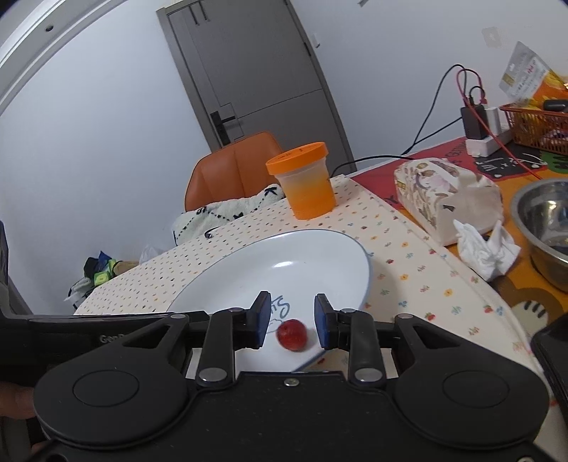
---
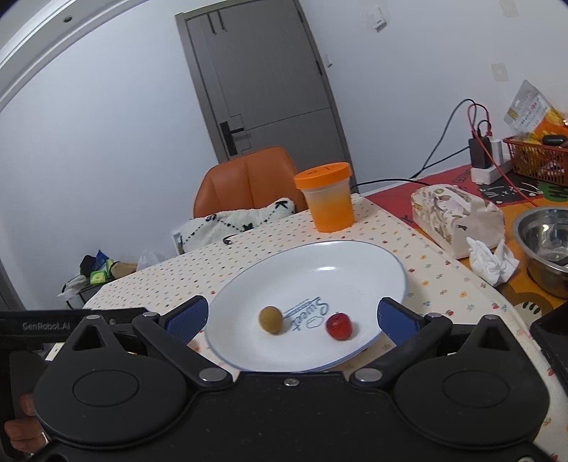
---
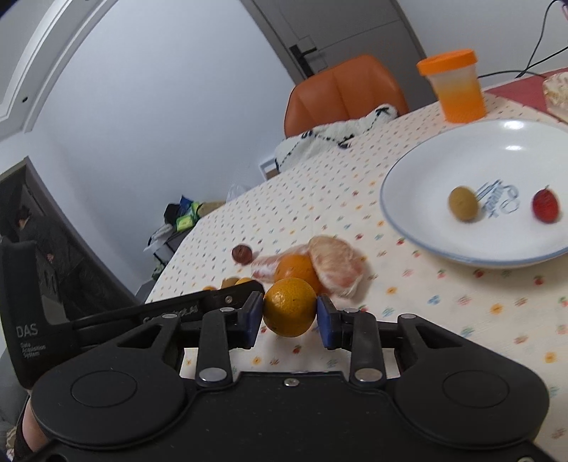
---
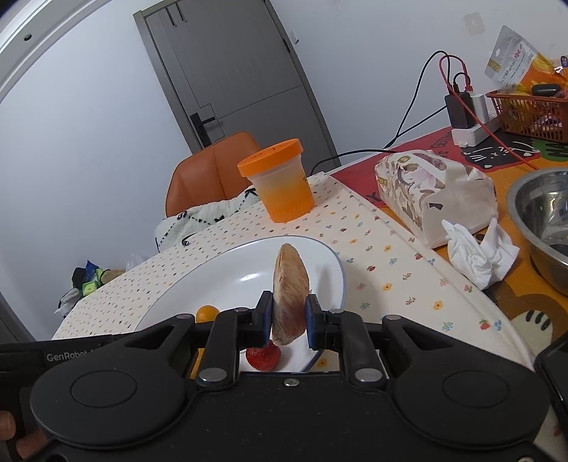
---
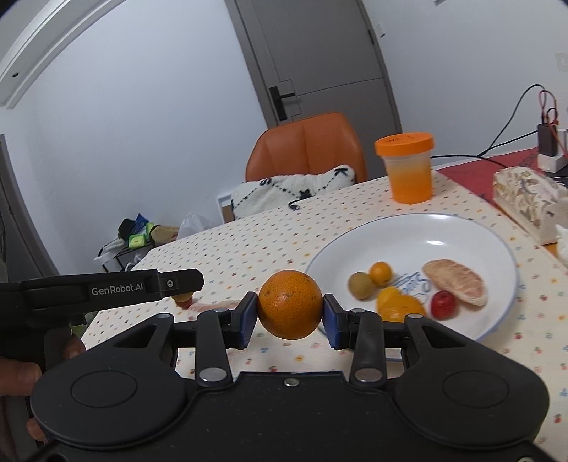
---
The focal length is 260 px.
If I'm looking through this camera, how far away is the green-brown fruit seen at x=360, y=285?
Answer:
241 mm
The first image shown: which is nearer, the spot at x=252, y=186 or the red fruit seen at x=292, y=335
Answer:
the red fruit seen at x=292, y=335
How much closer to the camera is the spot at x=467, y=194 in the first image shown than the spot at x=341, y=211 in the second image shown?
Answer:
238 mm
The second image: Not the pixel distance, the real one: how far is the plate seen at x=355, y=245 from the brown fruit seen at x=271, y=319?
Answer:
132 mm
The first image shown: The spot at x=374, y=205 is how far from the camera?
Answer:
366 mm
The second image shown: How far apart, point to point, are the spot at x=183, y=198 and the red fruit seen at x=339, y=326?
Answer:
1699 mm
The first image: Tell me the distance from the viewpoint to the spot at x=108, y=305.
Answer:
422 mm
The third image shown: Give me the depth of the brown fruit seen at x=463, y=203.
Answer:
170 mm
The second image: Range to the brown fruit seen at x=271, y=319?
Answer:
251 mm
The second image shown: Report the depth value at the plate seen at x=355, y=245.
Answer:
310 mm
